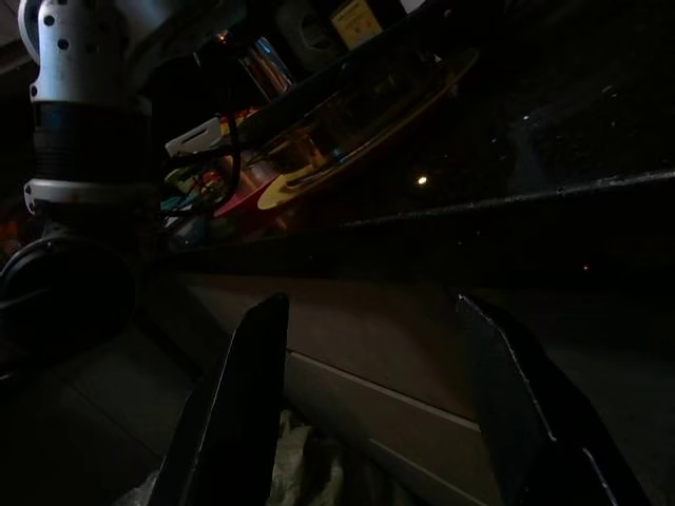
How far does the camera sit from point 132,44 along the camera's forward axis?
23.9 cm

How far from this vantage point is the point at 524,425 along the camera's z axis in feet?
0.238

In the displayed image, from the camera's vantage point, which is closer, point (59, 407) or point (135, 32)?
point (135, 32)

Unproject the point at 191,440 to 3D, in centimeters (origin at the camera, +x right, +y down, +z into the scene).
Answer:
(-2.2, 3.1, 6.5)

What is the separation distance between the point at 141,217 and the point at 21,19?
120 millimetres

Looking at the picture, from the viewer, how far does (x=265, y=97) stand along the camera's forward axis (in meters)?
0.792

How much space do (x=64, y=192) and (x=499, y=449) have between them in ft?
0.803

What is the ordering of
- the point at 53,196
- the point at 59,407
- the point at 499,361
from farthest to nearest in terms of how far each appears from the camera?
the point at 59,407
the point at 53,196
the point at 499,361

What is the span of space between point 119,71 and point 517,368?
0.252 meters

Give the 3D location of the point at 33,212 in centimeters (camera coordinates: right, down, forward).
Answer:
(-17.2, -1.5, 24.1)

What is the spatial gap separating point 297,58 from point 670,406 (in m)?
0.729

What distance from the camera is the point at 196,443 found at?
0.064 m

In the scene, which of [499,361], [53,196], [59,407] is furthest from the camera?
[59,407]

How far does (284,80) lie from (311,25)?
11.2 cm

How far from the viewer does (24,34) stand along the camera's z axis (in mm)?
234

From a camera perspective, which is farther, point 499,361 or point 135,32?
point 135,32

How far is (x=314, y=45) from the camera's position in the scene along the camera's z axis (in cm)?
77.1

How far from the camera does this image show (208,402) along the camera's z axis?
0.070 metres

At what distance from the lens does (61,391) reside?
89.1cm

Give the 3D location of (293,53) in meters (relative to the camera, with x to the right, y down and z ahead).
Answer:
(-0.075, -0.329, 0.757)

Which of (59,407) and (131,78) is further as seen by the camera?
(59,407)

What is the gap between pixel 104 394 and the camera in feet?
3.016
